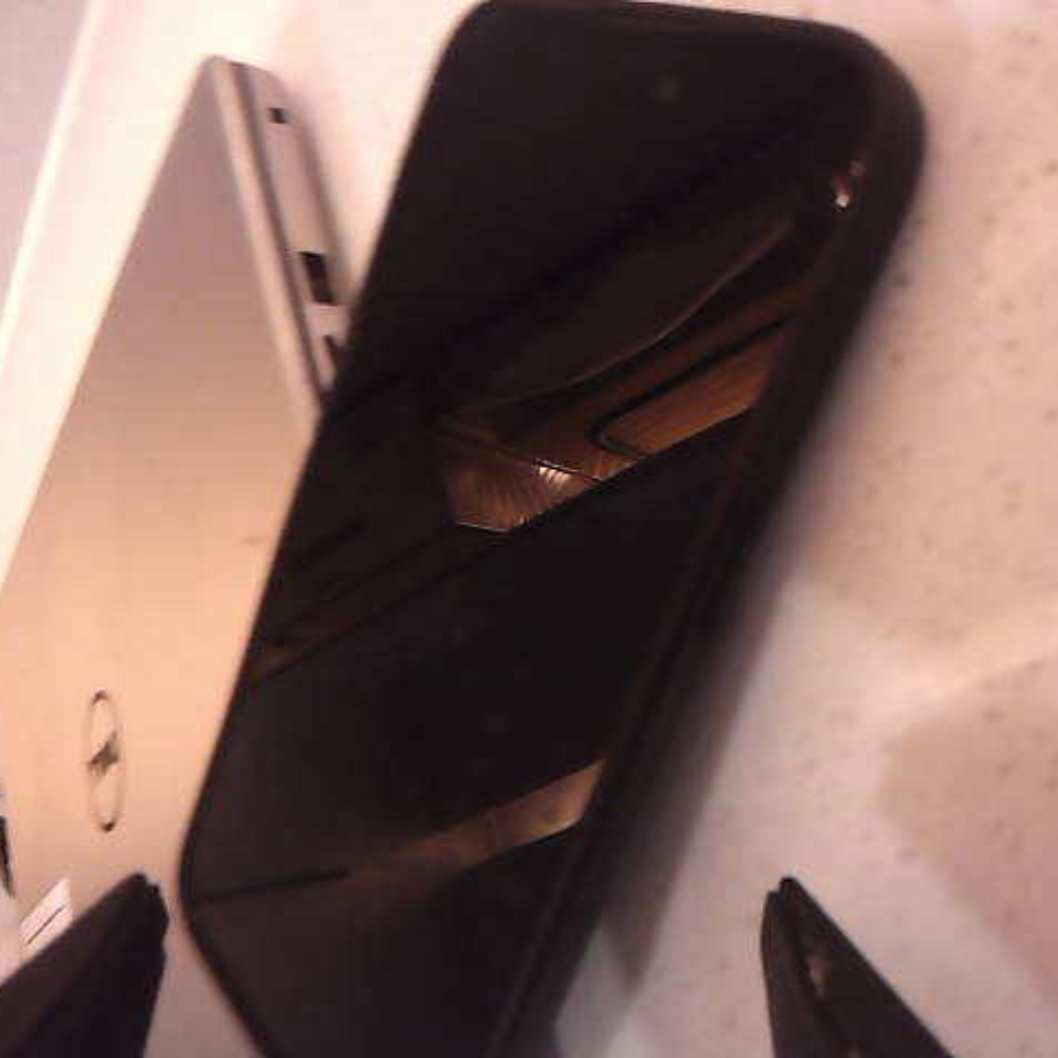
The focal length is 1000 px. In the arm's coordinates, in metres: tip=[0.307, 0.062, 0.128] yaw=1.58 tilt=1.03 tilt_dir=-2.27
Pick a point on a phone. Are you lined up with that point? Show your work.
Phone: at (549, 508)
Going straight down, the gripper lands at: (743, 853)
Gap right in the image ≈ -0.024 m
Gap up in the image ≈ 0.041 m
Image right, in the arm's axes = (cos(yaw), sin(yaw)) = (cos(1.58), sin(1.58)) = (-0.009, 1.000)
Image up, in the arm's axes = (-sin(yaw), cos(yaw)) = (-1.000, -0.009)
Move = gap right * image right + gap up * image up = -0.024 * (-0.009, 1.000) + 0.041 * (-1.000, -0.009) = (-0.041, -0.024) m
New position = tip + move = (0.307, 0.062) + (-0.041, -0.024) = (0.266, 0.038) m
Distance to move = sqrt((-0.041)^2 + (-0.024)^2) = 0.048 m
Lined up (within 0.02 m)? 0.048 >= 0.02, so no
